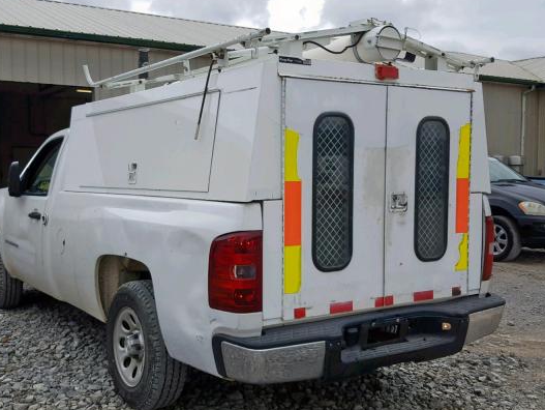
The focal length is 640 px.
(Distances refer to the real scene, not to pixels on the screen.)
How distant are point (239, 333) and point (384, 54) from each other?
5.98 ft

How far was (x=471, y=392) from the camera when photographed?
15.1ft

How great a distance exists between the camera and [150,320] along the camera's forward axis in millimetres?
3814

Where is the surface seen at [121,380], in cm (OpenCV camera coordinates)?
(-98, 113, 415)

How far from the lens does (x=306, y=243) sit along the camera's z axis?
3.53 metres

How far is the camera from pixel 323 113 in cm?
357

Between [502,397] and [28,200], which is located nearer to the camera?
[502,397]

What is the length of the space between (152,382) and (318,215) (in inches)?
55.4

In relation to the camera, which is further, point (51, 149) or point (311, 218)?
point (51, 149)

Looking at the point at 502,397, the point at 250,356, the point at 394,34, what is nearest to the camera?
the point at 250,356

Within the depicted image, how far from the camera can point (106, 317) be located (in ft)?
15.0

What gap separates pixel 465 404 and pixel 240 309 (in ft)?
6.53

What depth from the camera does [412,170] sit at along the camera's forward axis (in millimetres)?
3941

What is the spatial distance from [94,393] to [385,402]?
196cm

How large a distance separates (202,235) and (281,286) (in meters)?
0.50

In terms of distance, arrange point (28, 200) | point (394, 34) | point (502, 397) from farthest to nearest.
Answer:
point (28, 200), point (502, 397), point (394, 34)

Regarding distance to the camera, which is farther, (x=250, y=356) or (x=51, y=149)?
(x=51, y=149)

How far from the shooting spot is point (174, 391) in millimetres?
3835

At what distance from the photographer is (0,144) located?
19.8m

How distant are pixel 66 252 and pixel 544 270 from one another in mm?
7231

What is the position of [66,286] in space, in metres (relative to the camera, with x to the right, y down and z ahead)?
(-1.60, 0.63, 4.97)

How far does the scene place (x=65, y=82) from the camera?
12.5 metres

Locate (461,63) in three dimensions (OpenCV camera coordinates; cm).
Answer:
(126, -94, 430)
